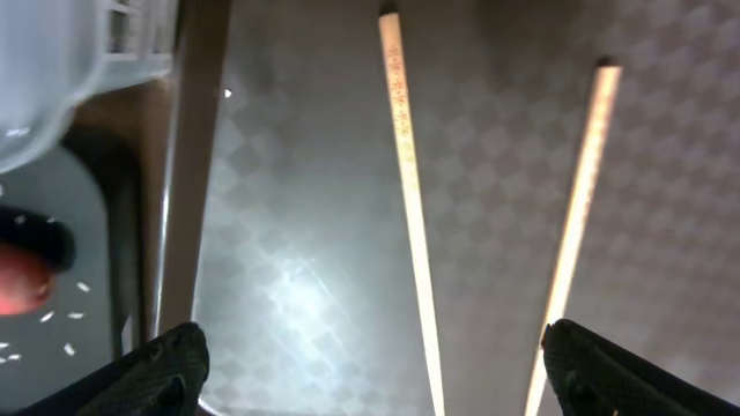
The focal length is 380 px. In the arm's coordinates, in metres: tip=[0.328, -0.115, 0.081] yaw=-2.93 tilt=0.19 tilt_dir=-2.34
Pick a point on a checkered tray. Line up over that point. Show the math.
Checkered tray: at (289, 208)
Where the gripper would land: (342, 216)
Error right in the picture ≈ -0.024 m
Error up in the picture ≈ 0.005 m
Picture right, in the arm's axes = (cos(yaw), sin(yaw)) = (cos(-2.93), sin(-2.93)) = (-0.978, -0.210)
Picture up, in the arm's axes = (-sin(yaw), cos(yaw)) = (0.210, -0.978)
Move = error right * picture right + error up * picture up = -0.024 * (-0.978, -0.210) + 0.005 * (0.210, -0.978) = (0.025, 0.000) m
New position = tip + move = (0.328, -0.115) + (0.025, 0.000) = (0.353, -0.115) m
Length of the move = sqrt(0.025^2 + 0.000^2) = 0.025 m
Lined up already (within 0.02 m)? 0.025 >= 0.02, so no
